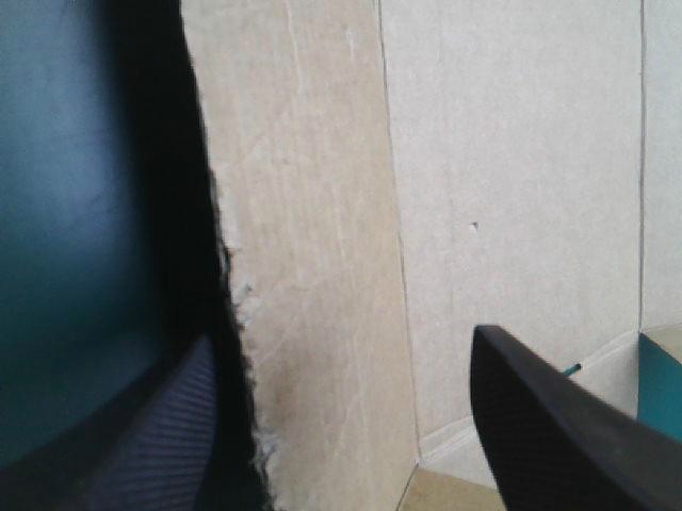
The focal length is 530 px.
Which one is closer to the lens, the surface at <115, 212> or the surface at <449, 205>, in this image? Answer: surface at <115, 212>
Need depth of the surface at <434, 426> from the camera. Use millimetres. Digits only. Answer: 227
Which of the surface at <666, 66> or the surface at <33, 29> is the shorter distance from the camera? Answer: surface at <33, 29>
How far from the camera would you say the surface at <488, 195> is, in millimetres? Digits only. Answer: 231
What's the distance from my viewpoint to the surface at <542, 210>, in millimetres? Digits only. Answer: 253
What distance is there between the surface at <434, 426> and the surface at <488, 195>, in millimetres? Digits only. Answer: 103
